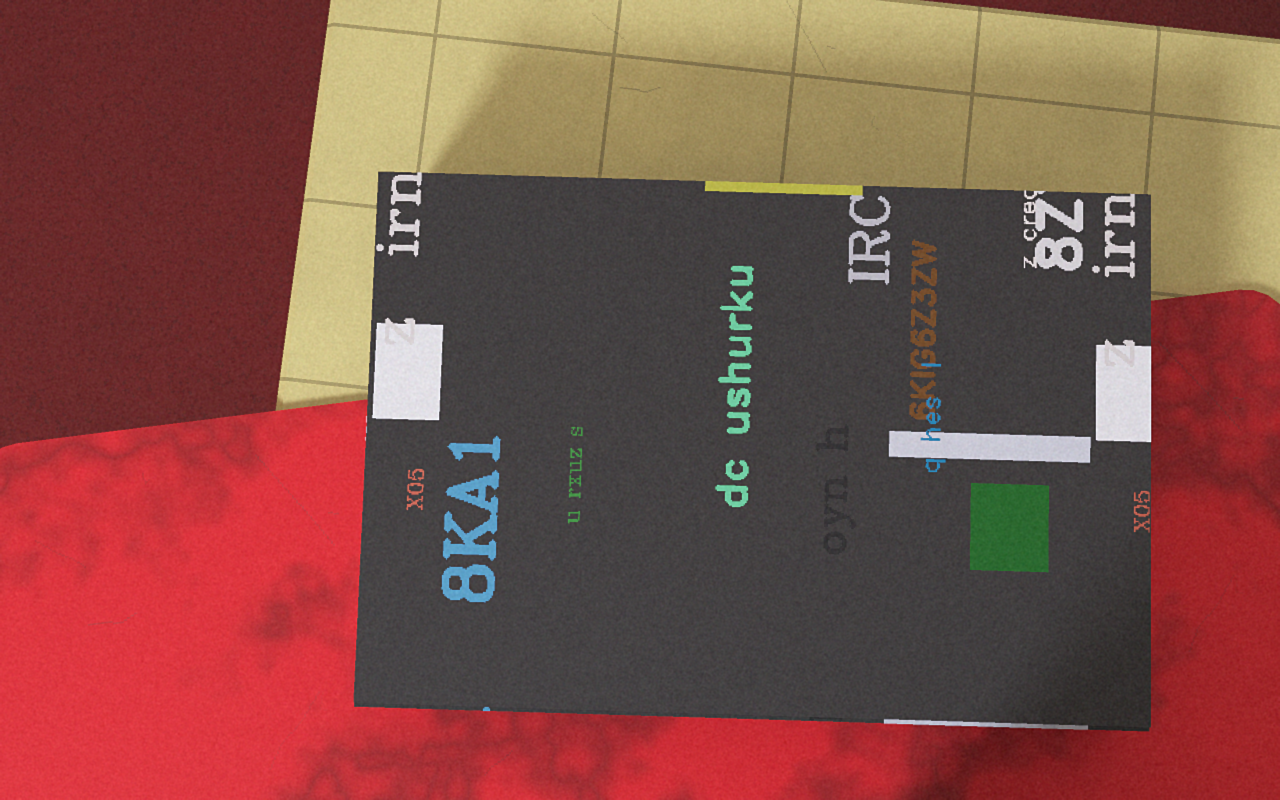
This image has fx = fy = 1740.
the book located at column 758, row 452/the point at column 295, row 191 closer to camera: book located at column 758, row 452
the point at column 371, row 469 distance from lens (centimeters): 40.6
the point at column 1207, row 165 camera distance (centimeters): 44.9
